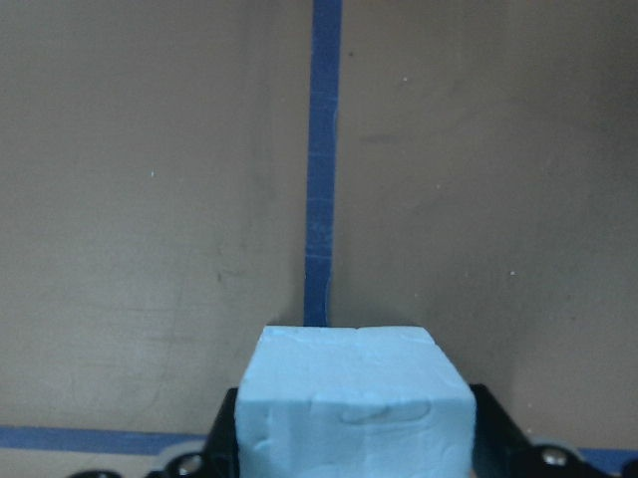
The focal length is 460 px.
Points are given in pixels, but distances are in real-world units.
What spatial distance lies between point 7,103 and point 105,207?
51mm

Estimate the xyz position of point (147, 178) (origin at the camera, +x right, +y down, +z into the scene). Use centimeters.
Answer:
(-6.4, -2.2, 17.0)

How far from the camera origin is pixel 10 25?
0.163 meters

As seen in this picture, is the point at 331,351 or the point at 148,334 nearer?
the point at 331,351

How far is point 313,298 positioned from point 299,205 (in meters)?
0.035

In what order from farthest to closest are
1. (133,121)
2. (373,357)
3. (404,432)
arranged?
(133,121) > (373,357) > (404,432)

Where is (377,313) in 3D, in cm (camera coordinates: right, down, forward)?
(2.1, 2.8, 17.5)

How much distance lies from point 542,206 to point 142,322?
0.155 metres

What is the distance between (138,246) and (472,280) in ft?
0.410

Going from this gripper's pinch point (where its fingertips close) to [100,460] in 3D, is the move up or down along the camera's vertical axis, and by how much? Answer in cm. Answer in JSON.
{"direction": "down", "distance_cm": 3.1}

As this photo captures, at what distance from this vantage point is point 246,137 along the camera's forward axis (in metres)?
0.167

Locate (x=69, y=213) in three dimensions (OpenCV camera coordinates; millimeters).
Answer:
(-93, -9, 172)

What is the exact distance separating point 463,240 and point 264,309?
0.078 m

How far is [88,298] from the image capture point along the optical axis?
6.93 inches

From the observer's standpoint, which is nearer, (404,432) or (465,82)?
(404,432)

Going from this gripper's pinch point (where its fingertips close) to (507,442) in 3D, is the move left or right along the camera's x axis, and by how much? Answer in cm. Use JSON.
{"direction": "right", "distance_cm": 3.5}

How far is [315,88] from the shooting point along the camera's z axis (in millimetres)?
164

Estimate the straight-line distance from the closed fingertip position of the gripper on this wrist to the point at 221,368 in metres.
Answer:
0.054

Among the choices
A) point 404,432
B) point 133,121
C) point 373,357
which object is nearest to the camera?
point 404,432

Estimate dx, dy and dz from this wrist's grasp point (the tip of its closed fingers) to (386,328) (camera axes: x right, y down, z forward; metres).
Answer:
(0.012, -0.025, 0.010)

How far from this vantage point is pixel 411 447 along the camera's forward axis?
0.122m

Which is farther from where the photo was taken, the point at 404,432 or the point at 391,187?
the point at 391,187

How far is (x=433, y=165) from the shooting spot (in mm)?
167

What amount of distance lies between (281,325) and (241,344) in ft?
0.056

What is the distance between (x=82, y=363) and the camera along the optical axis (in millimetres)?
180

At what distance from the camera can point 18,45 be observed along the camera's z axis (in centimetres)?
16.4

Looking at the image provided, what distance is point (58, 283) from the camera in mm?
176
